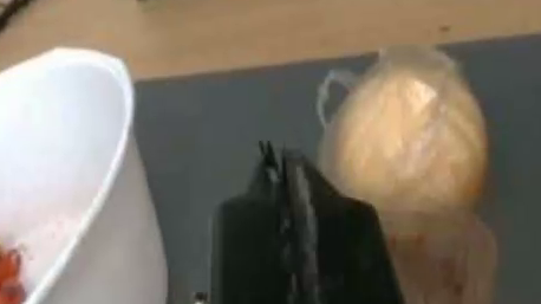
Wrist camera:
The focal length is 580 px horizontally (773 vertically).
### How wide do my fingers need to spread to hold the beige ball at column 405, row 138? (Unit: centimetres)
Around 7.9 cm

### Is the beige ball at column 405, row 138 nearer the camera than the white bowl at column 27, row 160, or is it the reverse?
The beige ball

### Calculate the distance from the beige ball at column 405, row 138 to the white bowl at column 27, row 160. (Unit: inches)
Around 10.4 in

